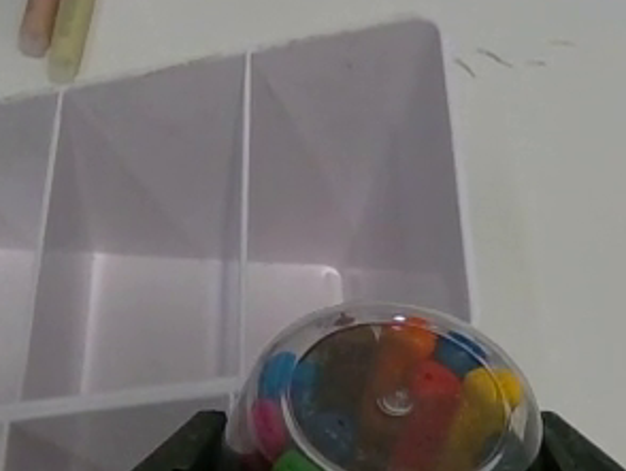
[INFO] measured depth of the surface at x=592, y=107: 395 mm
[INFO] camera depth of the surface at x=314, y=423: 111 mm
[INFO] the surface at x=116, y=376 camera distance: 295 mm
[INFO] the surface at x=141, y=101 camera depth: 248 mm
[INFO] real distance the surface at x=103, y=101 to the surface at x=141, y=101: 10 mm
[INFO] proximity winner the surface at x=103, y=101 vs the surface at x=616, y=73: The surface at x=103, y=101
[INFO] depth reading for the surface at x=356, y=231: 300 mm
